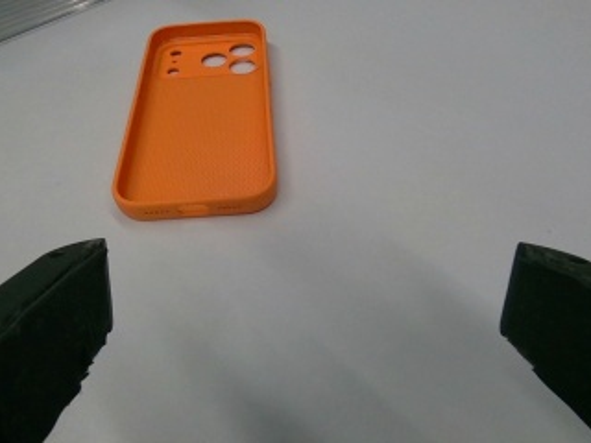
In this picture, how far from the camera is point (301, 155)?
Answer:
about 0.202 m
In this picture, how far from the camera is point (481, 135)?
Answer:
about 0.211 m
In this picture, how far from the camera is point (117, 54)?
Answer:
about 0.265 m
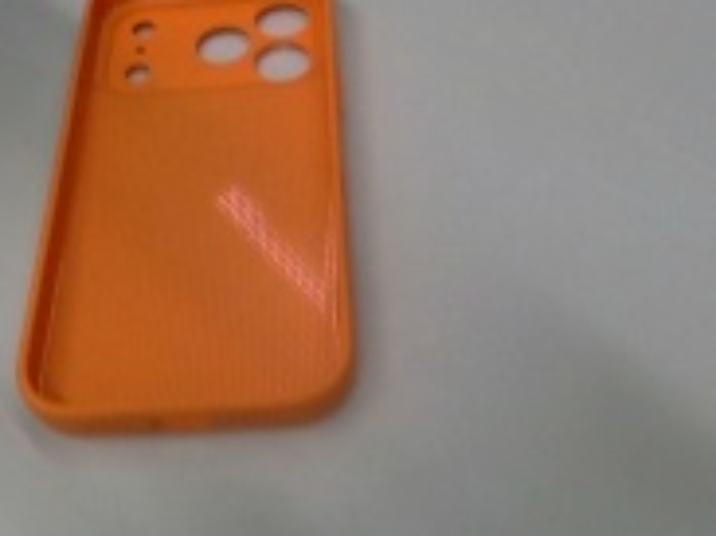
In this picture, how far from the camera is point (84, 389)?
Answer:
about 0.186 m
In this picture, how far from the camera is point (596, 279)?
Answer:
about 0.203 m
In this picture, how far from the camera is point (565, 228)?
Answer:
about 0.213 m
